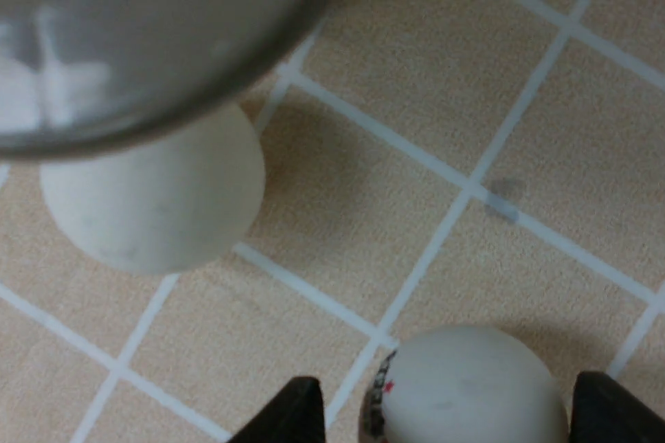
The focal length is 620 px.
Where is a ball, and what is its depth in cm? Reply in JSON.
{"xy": [464, 435], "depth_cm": 10.4}
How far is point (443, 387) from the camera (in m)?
0.11
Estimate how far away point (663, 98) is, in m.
0.13
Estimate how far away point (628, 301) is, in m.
0.14
